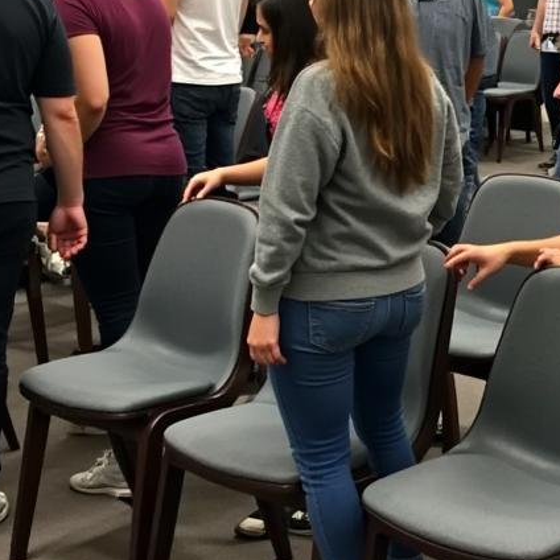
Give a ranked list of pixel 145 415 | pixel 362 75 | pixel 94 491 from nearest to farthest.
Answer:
pixel 362 75, pixel 145 415, pixel 94 491

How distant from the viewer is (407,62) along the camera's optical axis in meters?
2.13

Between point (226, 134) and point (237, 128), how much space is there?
0.36 metres

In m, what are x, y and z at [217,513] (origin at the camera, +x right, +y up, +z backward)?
(-0.15, -0.57, -3.20)

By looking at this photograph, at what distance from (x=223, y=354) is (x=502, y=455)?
731 mm

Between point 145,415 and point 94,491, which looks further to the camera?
point 94,491

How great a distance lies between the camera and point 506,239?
3257 millimetres

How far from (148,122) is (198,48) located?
1087 millimetres

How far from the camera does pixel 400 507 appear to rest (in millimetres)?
2159

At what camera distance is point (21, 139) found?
113 inches

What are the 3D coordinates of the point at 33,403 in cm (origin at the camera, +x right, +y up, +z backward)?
(-54, -26, -284)

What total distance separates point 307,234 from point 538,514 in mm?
603

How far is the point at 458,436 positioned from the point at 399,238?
1338mm

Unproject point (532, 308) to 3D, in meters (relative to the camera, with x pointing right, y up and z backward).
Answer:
(0.47, -0.05, -2.33)

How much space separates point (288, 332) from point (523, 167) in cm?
559

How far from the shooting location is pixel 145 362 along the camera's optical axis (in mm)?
2930

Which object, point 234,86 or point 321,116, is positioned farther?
point 234,86

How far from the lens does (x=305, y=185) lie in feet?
6.86

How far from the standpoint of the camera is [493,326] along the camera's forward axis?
10.6ft

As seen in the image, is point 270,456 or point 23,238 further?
point 23,238

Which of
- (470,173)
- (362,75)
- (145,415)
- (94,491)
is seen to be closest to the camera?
(362,75)

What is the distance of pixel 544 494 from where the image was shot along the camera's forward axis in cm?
220

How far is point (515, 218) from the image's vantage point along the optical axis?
3224 millimetres
